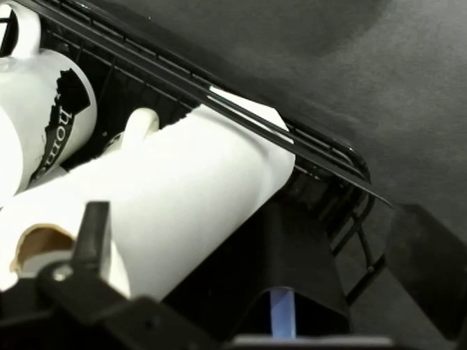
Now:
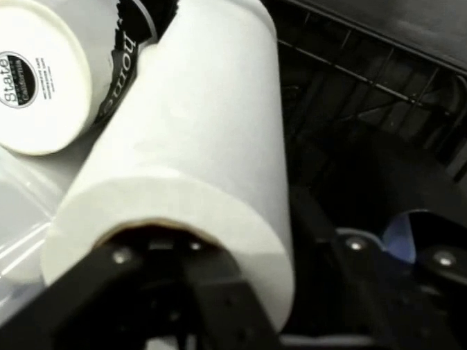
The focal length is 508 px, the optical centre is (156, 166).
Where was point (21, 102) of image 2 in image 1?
out of view
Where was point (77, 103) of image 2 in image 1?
[10, 173]
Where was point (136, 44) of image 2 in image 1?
[72, 115]
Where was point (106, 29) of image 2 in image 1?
[42, 107]
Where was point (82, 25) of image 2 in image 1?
[19, 107]
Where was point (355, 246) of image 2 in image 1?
on the gripper
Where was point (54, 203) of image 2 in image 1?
out of view
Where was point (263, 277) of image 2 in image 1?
out of view
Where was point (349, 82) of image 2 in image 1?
hidden
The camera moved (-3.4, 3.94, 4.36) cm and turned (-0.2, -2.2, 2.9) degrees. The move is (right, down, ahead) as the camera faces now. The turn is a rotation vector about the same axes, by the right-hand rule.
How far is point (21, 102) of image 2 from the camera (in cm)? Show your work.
Same point in image 1: out of view, so can't triangulate
Depth ≈ 27.0 cm
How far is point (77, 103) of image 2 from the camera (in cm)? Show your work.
Same point in image 1: (10, 173)
Lens distortion: small
Without the rotation = (10, 173) rotated by (0.2, 2.2, -2.9) degrees = (31, 178)
Disparity in y = 178 - 103 = 75 px
Pixels from centre = 178 - 166 = 12 px
Depth = (focal length × move down - pixels from centre × move ahead) / disparity = (508 × 3.94 - 12 × 4.36) / 75 = (2001.52 - 52.32) / 75 = 1949.2 / 75 = 26.0 cm
